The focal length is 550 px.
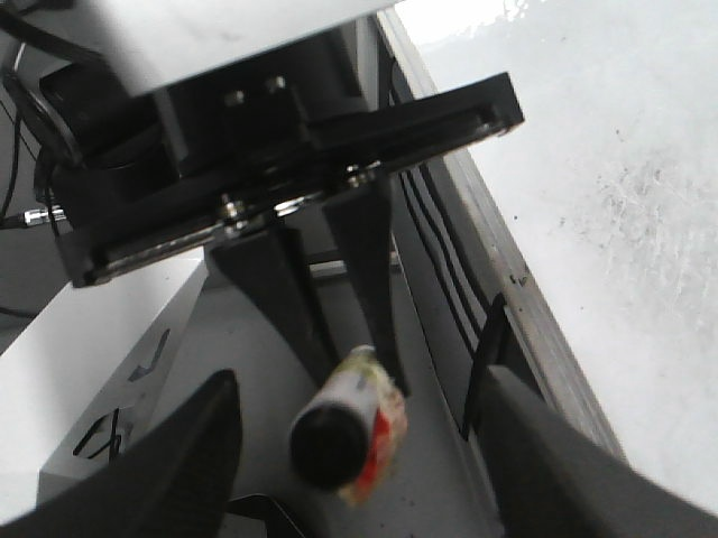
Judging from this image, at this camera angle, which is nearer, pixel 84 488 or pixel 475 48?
pixel 84 488

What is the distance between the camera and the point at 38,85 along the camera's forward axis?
1.163 ft

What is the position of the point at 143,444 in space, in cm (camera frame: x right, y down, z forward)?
(-3.4, 2.9, 8.6)

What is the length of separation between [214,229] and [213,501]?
3.64 inches

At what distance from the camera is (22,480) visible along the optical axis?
448 mm

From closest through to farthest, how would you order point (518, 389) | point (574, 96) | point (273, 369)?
point (518, 389)
point (574, 96)
point (273, 369)

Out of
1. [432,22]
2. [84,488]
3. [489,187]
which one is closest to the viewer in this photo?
[84,488]

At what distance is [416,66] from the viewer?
1.542 ft

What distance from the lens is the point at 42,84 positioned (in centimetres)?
35.6

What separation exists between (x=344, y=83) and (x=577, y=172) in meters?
0.189

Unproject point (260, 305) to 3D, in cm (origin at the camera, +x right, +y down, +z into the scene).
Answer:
(-3.2, 1.5, 17.3)

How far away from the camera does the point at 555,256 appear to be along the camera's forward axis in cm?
30.8

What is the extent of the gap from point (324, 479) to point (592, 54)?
314mm

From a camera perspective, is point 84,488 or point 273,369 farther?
point 273,369

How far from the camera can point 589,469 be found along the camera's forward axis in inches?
3.03

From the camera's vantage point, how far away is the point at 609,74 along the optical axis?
0.317m

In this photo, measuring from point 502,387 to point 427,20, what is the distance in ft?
1.464

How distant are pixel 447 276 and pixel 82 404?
36.1cm

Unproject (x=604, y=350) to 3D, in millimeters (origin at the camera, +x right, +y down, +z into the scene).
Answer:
(118, 45, 271)

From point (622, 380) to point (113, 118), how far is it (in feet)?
1.159

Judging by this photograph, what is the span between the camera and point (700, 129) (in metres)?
0.266

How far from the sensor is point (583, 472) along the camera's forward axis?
0.250ft

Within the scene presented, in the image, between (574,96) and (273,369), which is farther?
(273,369)
